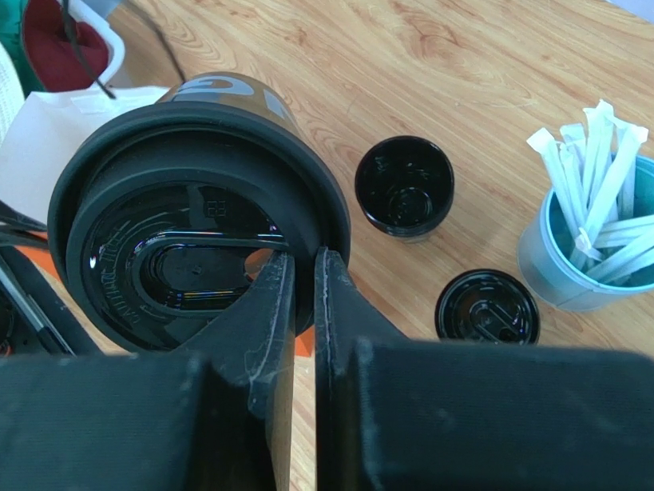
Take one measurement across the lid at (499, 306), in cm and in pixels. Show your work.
Real size ≈ 8.4 cm
Opposite edges: (438, 303), (537, 308)
Size in pixels = √((537 - 438)² + (308 - 303)²) = 99 px
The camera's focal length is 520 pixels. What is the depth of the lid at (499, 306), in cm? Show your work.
Distance from the camera = focal length × real size / size in pixels = 520 × 8.4 / 99 = 44.1 cm
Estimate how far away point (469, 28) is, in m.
0.63
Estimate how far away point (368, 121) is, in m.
0.62
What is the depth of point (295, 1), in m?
0.70
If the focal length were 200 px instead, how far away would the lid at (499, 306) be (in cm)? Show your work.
Distance from the camera = focal length × real size / size in pixels = 200 × 8.4 / 99 = 17.0 cm
